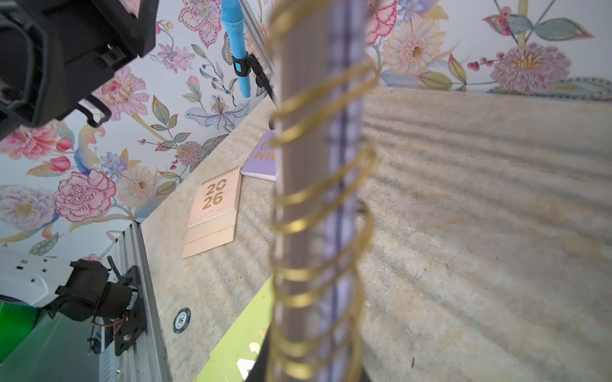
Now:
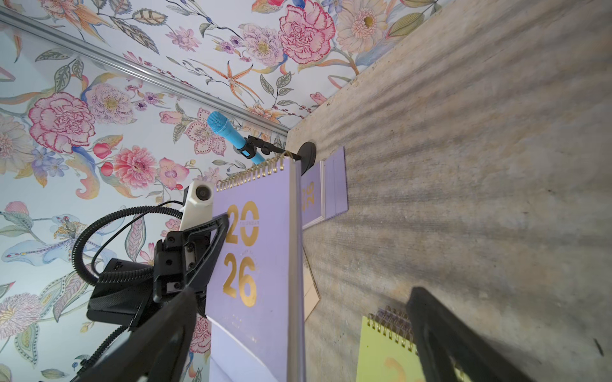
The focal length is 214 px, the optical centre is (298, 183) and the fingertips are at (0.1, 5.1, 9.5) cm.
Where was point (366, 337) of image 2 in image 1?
[266, 290]
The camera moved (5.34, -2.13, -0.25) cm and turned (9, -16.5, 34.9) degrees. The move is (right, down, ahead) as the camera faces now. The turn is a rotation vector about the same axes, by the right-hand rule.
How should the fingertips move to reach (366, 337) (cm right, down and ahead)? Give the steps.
In image 1: (266, 290)
Lens distortion: small, but non-square pixels can throw off triangulation
Estimated depth ≈ 28.5 cm
Right of the camera ≈ 9.0 cm
Down from the camera ≈ 19.2 cm
From the fingertips = (right, down, depth) - fingertips = (9.0, 19.2, 28.5) - (0.1, 5.1, 9.5) = (8.9, 14.1, 19.0) cm
Between the fingers? no
